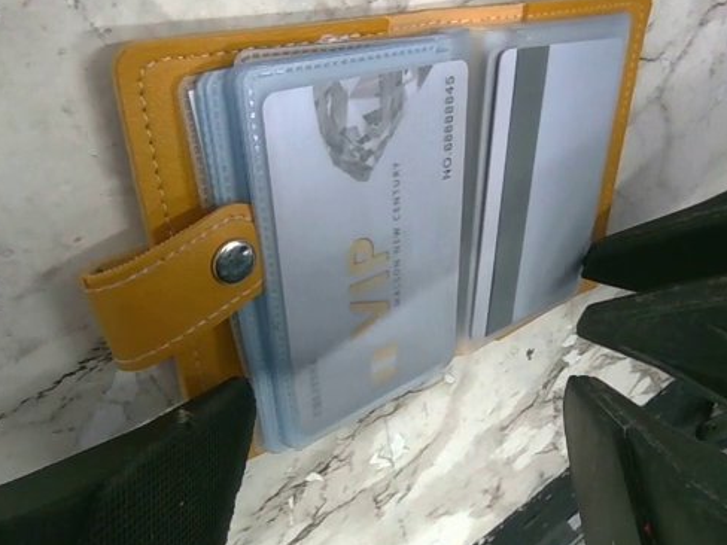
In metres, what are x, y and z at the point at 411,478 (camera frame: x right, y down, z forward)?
(0.017, 0.074, 0.227)

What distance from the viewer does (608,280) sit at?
0.219 m

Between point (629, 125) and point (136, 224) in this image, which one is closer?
point (136, 224)

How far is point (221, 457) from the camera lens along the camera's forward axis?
0.126 meters

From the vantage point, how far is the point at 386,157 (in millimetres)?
146

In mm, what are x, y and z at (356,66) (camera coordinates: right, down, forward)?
(-1, -41, 134)

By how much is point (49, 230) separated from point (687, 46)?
0.211 meters

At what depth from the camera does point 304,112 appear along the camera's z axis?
0.130 m

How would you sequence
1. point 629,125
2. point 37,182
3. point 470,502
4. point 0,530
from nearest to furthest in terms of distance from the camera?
point 0,530, point 37,182, point 629,125, point 470,502

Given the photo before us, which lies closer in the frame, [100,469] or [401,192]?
[100,469]

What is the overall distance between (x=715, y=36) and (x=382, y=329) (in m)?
0.174

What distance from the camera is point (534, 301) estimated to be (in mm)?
208

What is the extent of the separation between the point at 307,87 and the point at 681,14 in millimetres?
154

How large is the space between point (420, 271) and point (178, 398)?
0.066 m

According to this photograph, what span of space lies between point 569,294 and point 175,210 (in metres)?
0.144

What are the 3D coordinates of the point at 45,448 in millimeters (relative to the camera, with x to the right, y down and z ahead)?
(-67, 38, 142)

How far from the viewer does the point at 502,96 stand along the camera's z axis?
163 mm

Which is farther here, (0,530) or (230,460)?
(230,460)

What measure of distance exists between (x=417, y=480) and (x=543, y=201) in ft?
0.361

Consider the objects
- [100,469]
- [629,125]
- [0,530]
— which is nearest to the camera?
[0,530]

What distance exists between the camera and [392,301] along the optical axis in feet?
0.544

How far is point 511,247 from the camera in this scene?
189 mm

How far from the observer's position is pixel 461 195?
0.167 m
